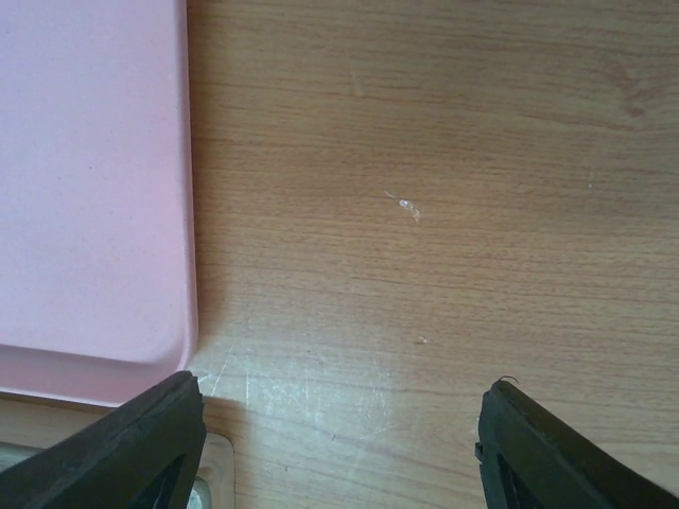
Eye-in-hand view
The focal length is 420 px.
* **the spot at pixel (306,297) z distance from camera:** 14.5 cm
* **the spot at pixel (660,313) z distance from camera:** 13.0 cm
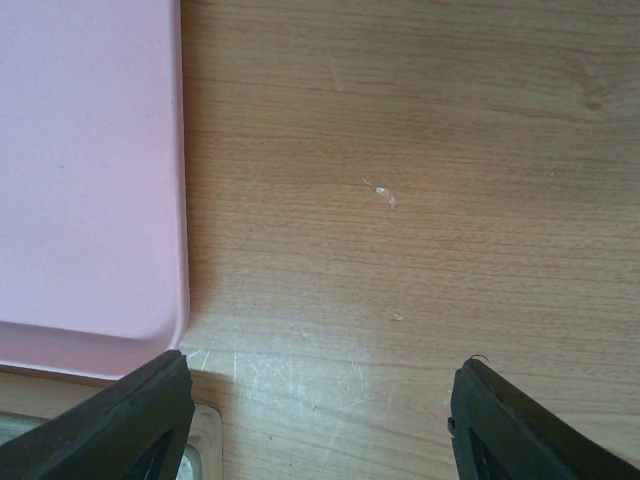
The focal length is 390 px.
* **the spot at pixel (289,445) z distance from camera:** 16.8 cm
* **the spot at pixel (573,86) z distance from camera:** 11.8 cm
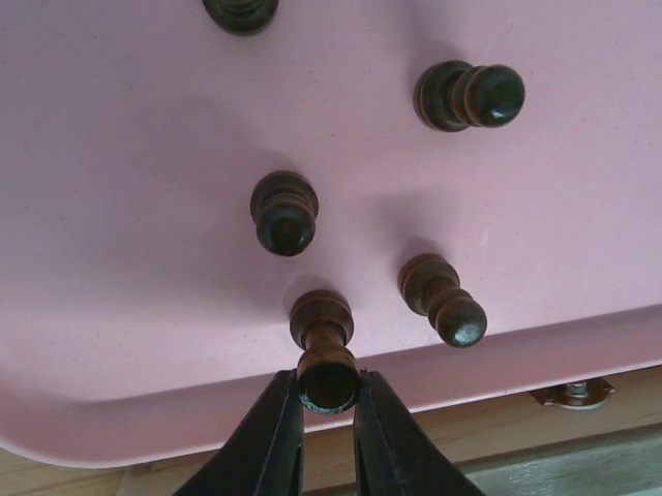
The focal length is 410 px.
* **the spot at pixel (159,233) z distance from camera:** 9.7 cm
* **the spot at pixel (42,412) z distance from camera:** 10.5 cm
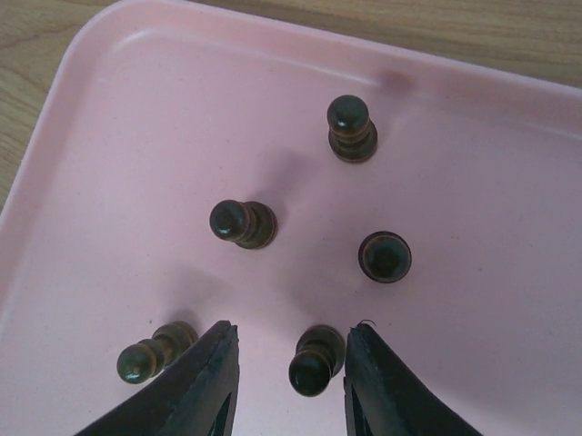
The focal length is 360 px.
* **the spot at pixel (105,43) z distance from camera:** 13.9 cm
* **the spot at pixel (20,260) z distance from camera:** 14.2 cm
